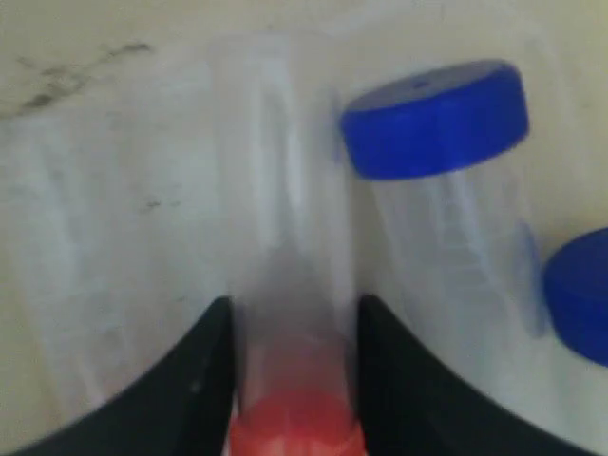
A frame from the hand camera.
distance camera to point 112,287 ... 13.0 centimetres
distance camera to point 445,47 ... 11.1 centimetres
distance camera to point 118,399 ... 7.3 centimetres
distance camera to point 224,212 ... 12.4 centimetres
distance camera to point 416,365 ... 8.6 centimetres
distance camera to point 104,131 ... 12.4 centimetres
